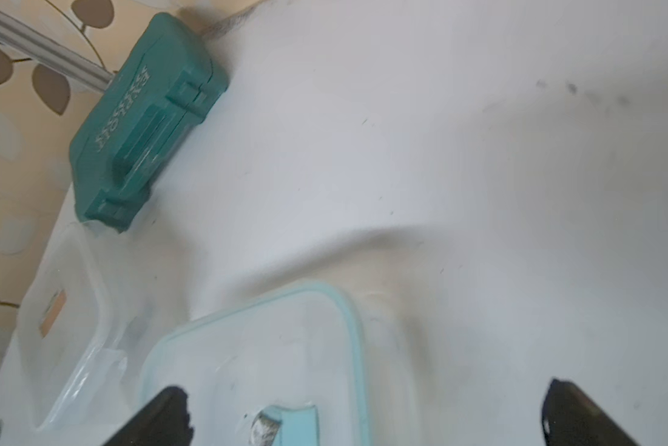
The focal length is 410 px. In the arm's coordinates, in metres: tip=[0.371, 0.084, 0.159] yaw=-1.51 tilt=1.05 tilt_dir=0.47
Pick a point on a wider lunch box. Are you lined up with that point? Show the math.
Wider lunch box: pixel (286, 427)
Spot straight below the gripper: (535, 405)
Error right in the picture ≈ -0.152 m
Error up in the picture ≈ -0.015 m
Picture right, in the arm's axes = (cos(yaw), sin(yaw)) = (cos(-1.51), sin(-1.51)) = (0.061, -0.998)
Picture up, in the arm's axes = (-sin(yaw), cos(yaw)) = (0.998, 0.061)
Move = error right × picture right + error up × picture up = -0.152 × (0.061, -0.998) + (-0.015) × (0.998, 0.061) = (-0.024, 0.151) m
New position = tip + move = (0.371, 0.084) + (-0.024, 0.151) = (0.347, 0.235) m
Distance to move = √((-0.024)² + 0.151²) = 0.153 m
Lined up (within 0.02 m)? 0.153 ≥ 0.02, so no
